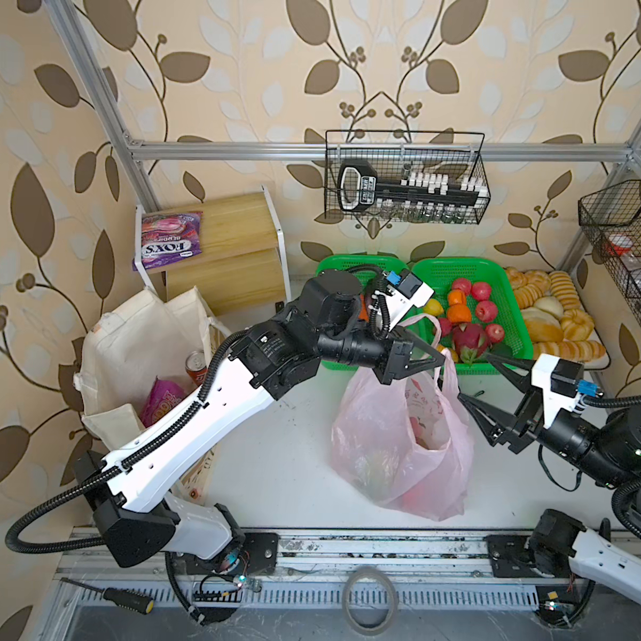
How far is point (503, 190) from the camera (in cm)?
102.7
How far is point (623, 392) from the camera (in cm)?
99.4
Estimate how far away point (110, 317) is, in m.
0.781
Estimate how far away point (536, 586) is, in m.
0.721
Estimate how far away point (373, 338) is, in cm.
51.5
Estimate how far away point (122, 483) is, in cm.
39.5
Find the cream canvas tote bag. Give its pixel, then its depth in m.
(143, 343), 0.816 m
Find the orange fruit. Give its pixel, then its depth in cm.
(457, 298), 111.4 cm
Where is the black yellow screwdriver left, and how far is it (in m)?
(123, 599), 0.691 m
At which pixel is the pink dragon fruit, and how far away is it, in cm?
(469, 340), 96.4 cm
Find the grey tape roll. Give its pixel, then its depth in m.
(378, 572), 0.752 m
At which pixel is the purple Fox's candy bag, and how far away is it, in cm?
(166, 237), 81.4 cm
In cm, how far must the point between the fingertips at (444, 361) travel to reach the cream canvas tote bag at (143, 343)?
61.6
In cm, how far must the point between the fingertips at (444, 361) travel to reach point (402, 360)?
9.5
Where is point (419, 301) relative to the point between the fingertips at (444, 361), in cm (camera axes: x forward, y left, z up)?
-4.4, 4.4, 8.4
